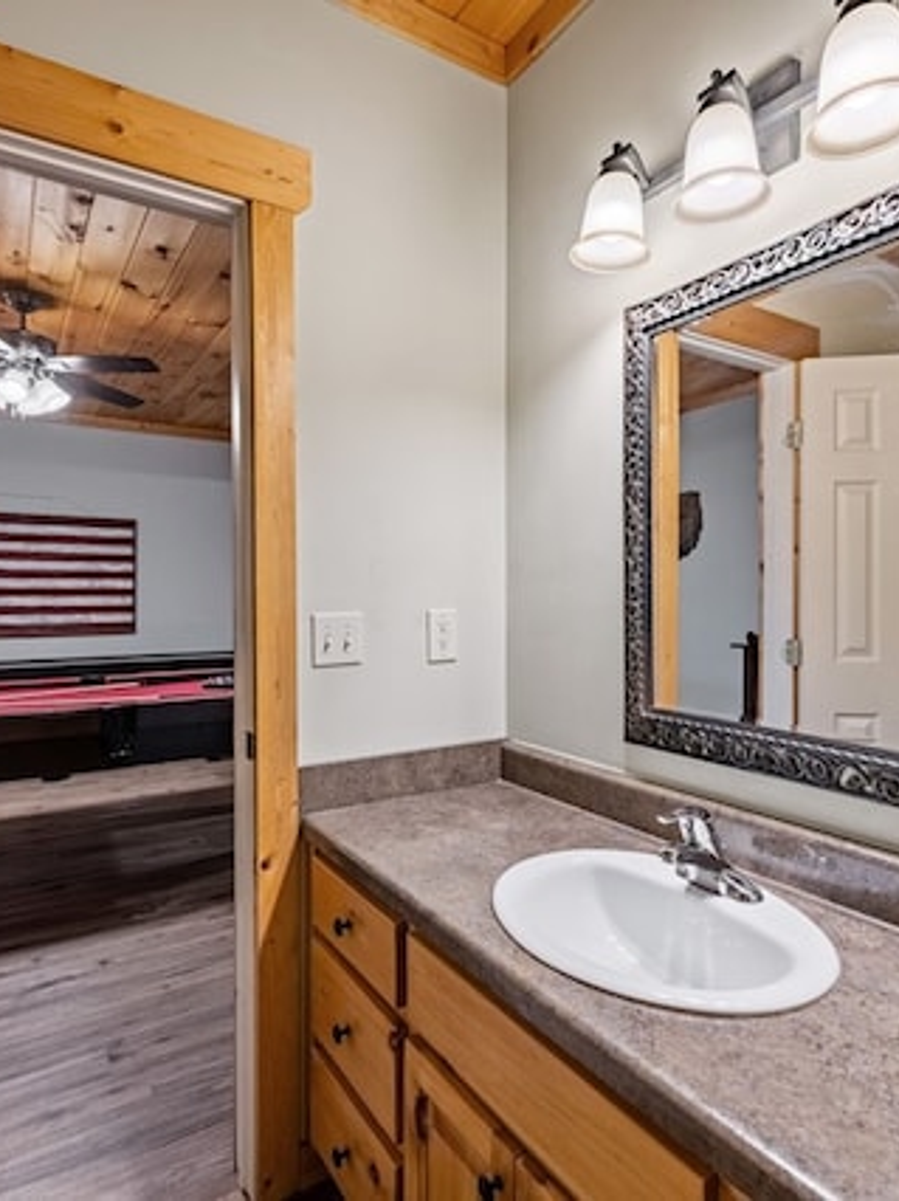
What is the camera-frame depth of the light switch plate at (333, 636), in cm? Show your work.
Opposite edges: (336, 611), (336, 667)
Real span parallel to the image plane ≈ 12.5 cm
Span in the image = 667 − 611 = 56 px
Focal length ≈ 740 px
Depth = focal length × real span ÷ span in the image = 740 × 12.5 ÷ 56 = 165.2 cm
